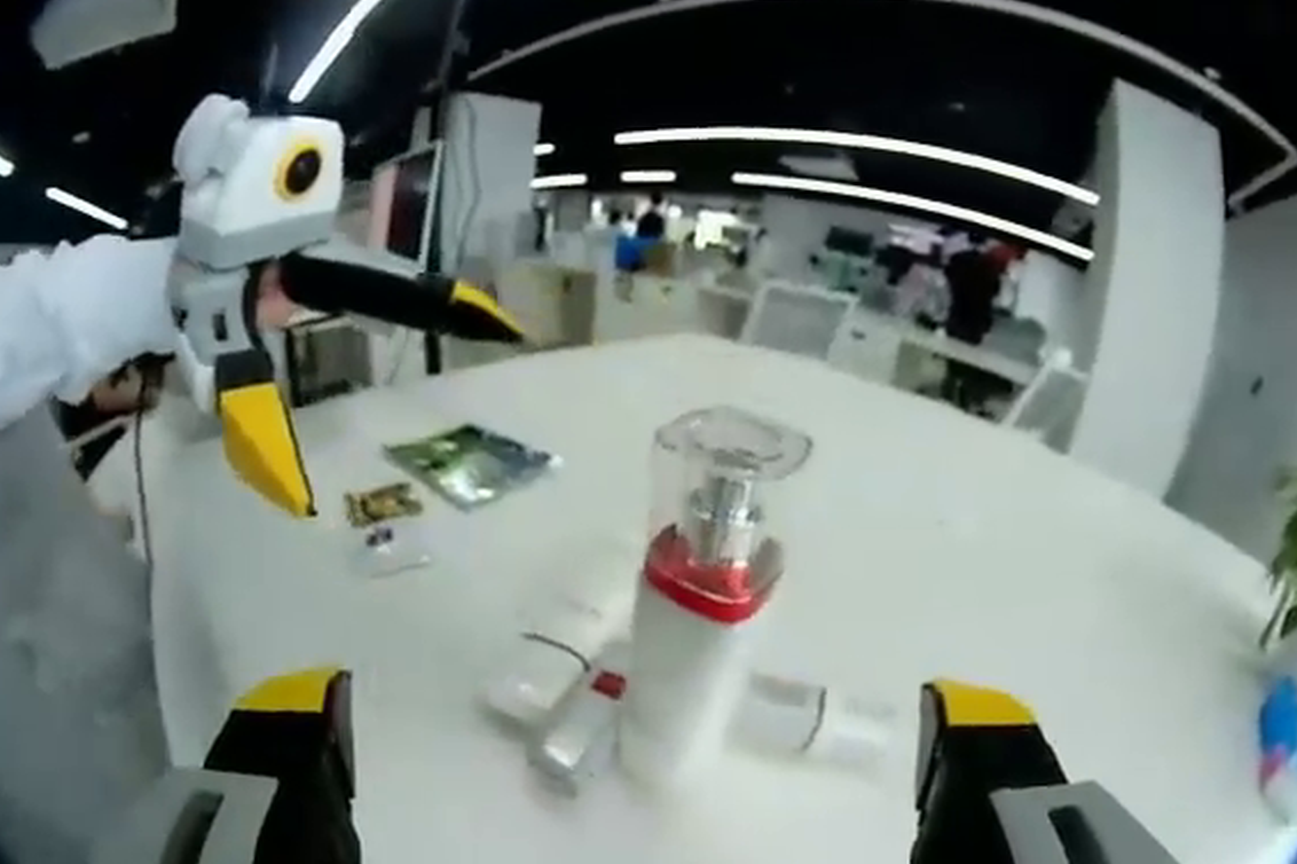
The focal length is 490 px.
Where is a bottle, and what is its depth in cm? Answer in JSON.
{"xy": [716, 558], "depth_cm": 13.5}
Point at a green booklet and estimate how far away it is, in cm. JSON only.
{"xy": [466, 461], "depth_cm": 45.6}
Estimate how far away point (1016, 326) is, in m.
2.729
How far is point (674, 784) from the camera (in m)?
0.186
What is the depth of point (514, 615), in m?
0.285
